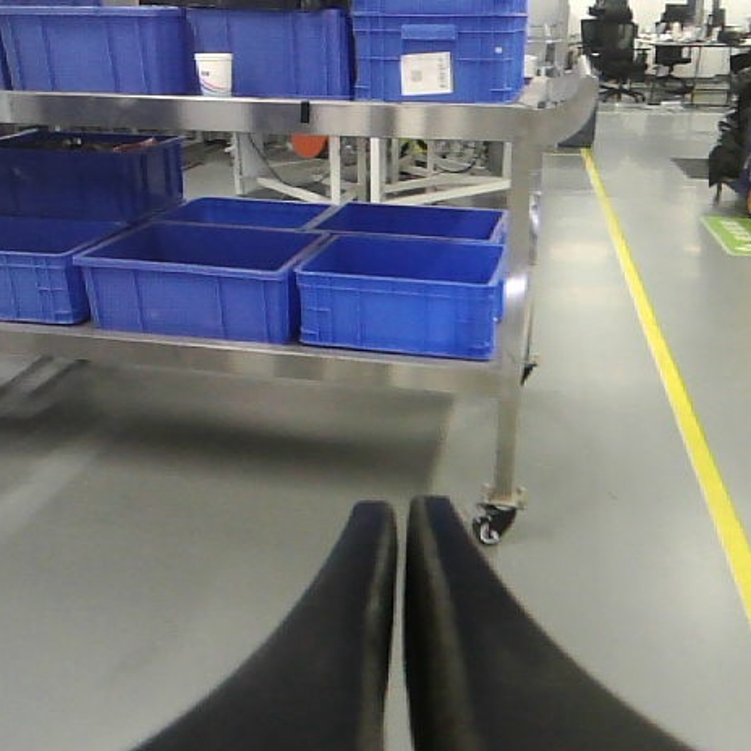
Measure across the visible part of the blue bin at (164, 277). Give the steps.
True size ≈ 43.8 cm
Endpoints: (83, 271), (295, 288)
Size in pixels = √((295 − 83)² + (288 − 271)²) = 213 px
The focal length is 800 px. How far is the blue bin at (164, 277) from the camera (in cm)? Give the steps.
Distance from the camera = focal length × true size ÷ size in pixels = 800 × 43.8 ÷ 213 = 164.5 cm
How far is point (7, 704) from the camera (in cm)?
127.1
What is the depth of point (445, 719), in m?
0.07
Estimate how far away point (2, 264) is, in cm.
163.3
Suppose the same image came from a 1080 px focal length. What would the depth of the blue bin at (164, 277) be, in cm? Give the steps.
Distance from the camera = focal length × true size ÷ size in pixels = 1080 × 43.8 ÷ 213 = 222.1 cm
